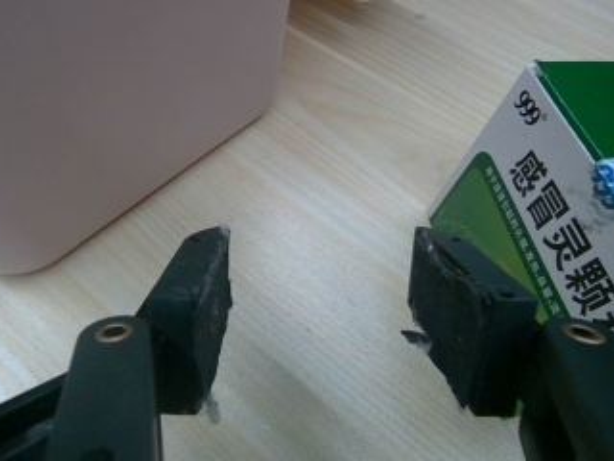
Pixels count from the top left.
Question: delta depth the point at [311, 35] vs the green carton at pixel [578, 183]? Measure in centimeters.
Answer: About 13.5 cm

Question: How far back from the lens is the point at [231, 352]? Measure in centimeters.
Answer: About 13.9 cm

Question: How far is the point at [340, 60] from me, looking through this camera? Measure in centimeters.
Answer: About 23.6 cm

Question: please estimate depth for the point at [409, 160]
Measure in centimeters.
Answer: About 20.2 cm

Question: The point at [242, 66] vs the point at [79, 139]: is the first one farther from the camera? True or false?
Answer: True

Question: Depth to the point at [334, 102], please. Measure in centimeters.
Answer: About 21.6 cm

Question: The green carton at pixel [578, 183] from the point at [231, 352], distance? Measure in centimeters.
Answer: About 11.2 cm

